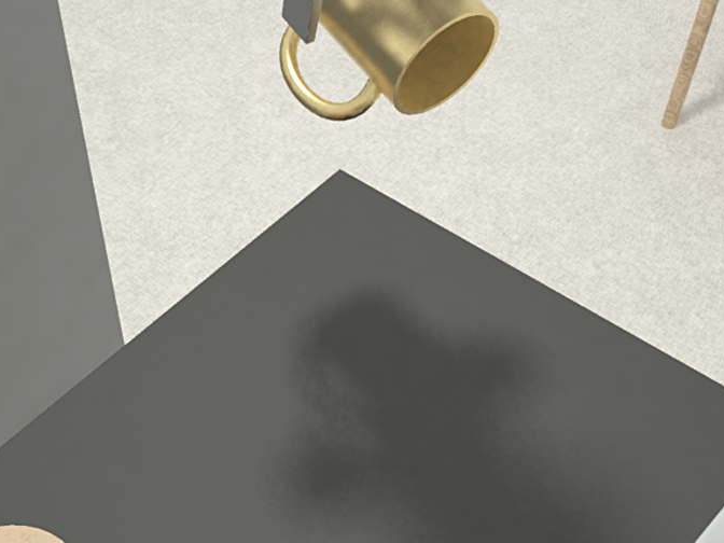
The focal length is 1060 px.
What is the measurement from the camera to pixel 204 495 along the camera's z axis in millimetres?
647

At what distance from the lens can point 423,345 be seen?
733 mm

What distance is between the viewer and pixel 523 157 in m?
1.843

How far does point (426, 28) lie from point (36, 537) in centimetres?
36.7

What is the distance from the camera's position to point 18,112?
102.3 cm

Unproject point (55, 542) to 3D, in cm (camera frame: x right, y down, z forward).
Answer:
(-17.9, 15.8, 61.7)

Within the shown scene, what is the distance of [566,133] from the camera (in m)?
1.894

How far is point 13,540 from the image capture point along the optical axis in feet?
2.023

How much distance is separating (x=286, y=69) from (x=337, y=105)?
3.9 centimetres

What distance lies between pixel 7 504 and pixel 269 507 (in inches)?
6.21

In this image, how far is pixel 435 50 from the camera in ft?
1.932

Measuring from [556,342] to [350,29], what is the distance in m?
0.297

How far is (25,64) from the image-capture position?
3.279 ft

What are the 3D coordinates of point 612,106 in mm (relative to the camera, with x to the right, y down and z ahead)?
(461, -304, 1951)

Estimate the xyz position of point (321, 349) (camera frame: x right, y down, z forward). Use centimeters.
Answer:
(-2.8, 5.4, 72.6)

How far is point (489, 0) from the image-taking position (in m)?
2.165

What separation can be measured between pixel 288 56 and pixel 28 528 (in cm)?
31.3
